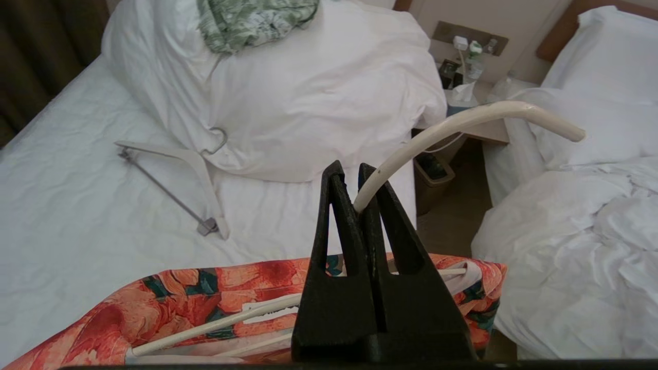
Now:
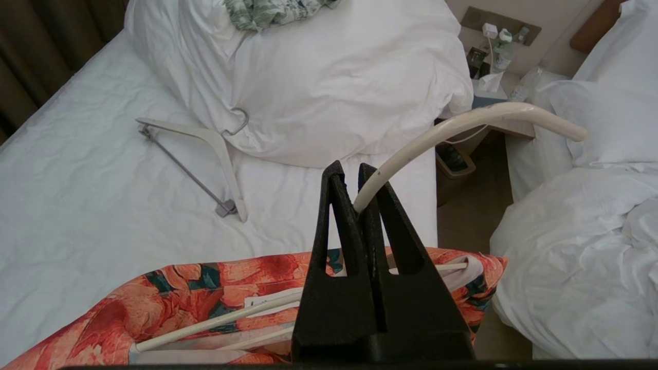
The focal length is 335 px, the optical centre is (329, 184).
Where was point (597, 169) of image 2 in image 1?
[567, 172]
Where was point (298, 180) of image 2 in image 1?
[279, 195]
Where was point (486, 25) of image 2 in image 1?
[457, 38]
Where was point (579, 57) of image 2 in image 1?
[544, 65]
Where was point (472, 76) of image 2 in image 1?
[445, 87]
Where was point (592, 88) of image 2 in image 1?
[559, 95]
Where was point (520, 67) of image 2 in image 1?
[490, 77]
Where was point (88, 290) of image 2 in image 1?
[67, 315]
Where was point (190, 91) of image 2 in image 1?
[169, 112]
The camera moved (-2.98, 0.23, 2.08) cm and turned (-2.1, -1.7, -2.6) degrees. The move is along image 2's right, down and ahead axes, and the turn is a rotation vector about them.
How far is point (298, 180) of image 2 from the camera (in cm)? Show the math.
In image 1: (279, 195)
Lens distortion: small
Without the rotation = (279, 195) rotated by (2.1, 1.7, 2.6) degrees = (289, 181)
Disparity in x = 289 - 298 = -9 px, too small to triangulate
Estimated depth ≈ 96.5 cm
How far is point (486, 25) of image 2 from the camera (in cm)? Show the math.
In image 1: (457, 38)
Lens distortion: small
Without the rotation = (457, 38) rotated by (2.1, 1.7, 2.6) degrees = (478, 28)
Disparity in x = 478 - 486 = -8 px, too small to triangulate
Estimated depth ≈ 142.9 cm
